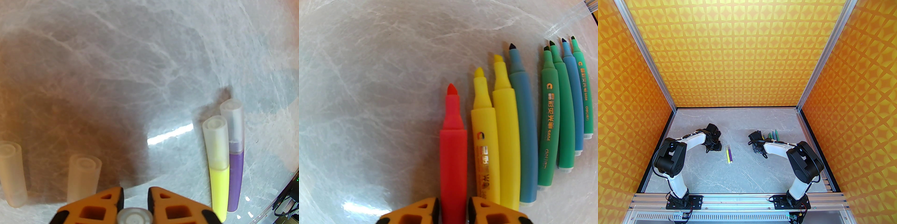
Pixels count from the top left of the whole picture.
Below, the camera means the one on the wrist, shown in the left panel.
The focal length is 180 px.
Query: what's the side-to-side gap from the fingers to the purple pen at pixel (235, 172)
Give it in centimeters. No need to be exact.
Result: 8 centimeters right
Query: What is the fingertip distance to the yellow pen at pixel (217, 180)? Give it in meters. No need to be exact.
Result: 0.07 meters
